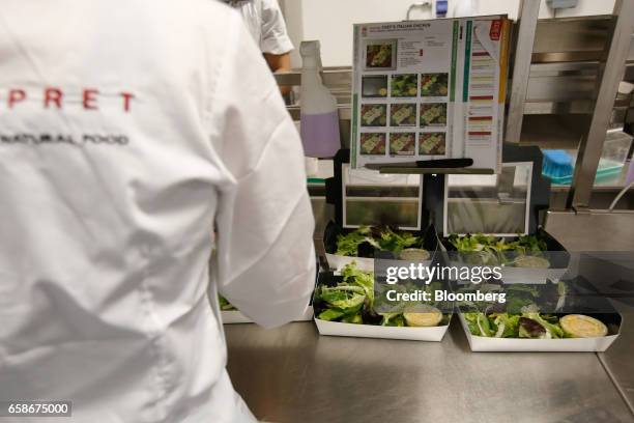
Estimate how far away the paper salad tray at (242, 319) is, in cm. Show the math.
Edge pixels: (221, 318), (313, 313)
True size ≈ 21.8 cm
Apparent size = √((313 - 221)² + (318 - 313)²) = 92 px
Focal length ≈ 420 px
Depth = focal length · true size / apparent size = 420 · 21.8 / 92 = 99.5 cm
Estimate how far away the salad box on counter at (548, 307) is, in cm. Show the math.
Edge pixels: (457, 315), (621, 315)
True size ≈ 35.0 cm
Apparent size = 621 - 457 = 164 px
Depth = focal length · true size / apparent size = 420 · 35.0 / 164 = 89.6 cm
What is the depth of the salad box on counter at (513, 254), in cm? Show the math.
Edge pixels: (446, 261), (570, 255)
True size ≈ 30.2 cm
Apparent size = √((570 - 446)² + (261 - 255)²) = 124 px
Depth = focal length · true size / apparent size = 420 · 30.2 / 124 = 102.3 cm
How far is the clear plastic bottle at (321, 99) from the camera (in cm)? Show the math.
Edge pixels: (314, 40), (321, 158)
True size ≈ 32.0 cm
Apparent size = √((321 - 314)² + (158 - 40)²) = 118 px
Depth = focal length · true size / apparent size = 420 · 32.0 / 118 = 113.9 cm
